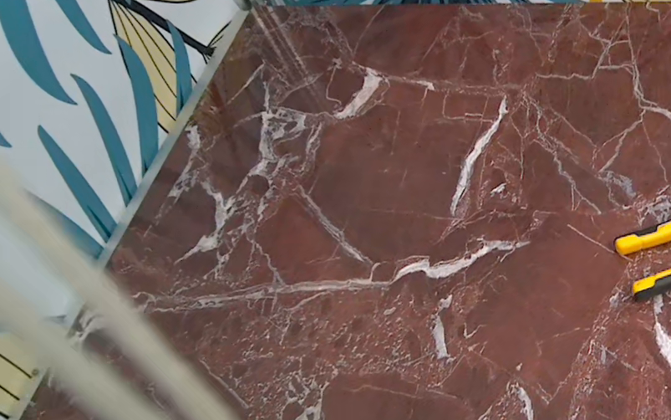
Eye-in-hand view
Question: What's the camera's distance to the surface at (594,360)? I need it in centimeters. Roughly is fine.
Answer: 36 cm

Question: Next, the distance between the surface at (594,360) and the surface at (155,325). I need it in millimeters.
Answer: 377 mm

